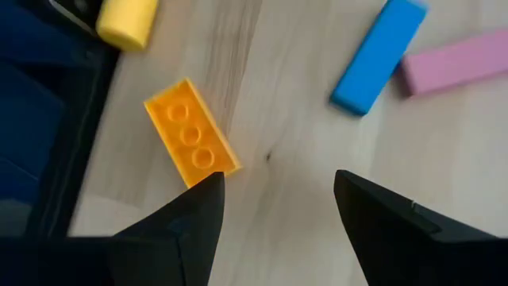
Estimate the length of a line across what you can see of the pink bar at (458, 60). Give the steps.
Actual size ≈ 2.4 cm
Opposite edges: (454, 44), (464, 83)
Size in the image = sqrt((464 - 454)^2 + (83 - 44)^2) = 40 px
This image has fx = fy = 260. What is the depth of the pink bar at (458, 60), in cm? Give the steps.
Distance from the camera = focal length * actual size / size in the image = 260 * 2.4 / 40 = 15.6 cm
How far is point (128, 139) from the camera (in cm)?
17.9
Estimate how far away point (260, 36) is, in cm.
17.9
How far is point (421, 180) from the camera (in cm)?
15.9
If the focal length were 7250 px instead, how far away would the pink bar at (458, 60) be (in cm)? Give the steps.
Distance from the camera = focal length * actual size / size in the image = 7250 * 2.4 / 40 = 435.0 cm
